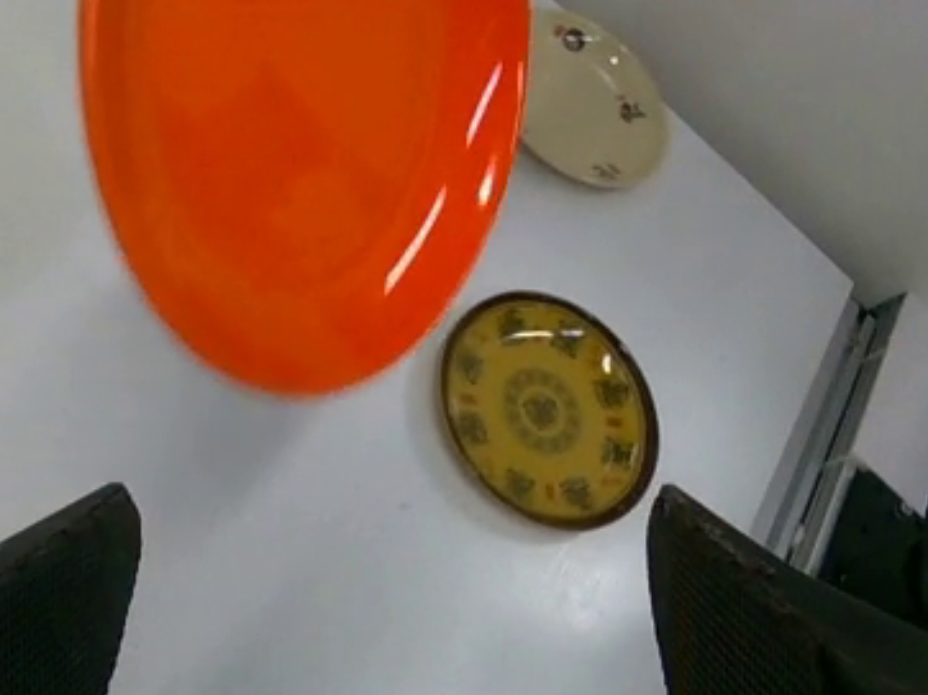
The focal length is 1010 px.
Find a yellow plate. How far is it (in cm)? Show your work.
Position in the image: (547, 403)
Endpoints: (460, 321), (637, 499)
Apparent size = √((637 - 460)² + (499 - 321)²) = 251 px
Real size ≈ 15.0 cm
Distance = focal length · real size / apparent size = 1010 · 15.0 / 251 = 60.4 cm
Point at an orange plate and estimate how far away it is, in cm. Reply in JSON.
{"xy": [303, 47], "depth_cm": 24.4}
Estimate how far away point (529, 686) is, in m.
0.54
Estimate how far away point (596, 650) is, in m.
0.56
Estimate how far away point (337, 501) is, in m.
0.53
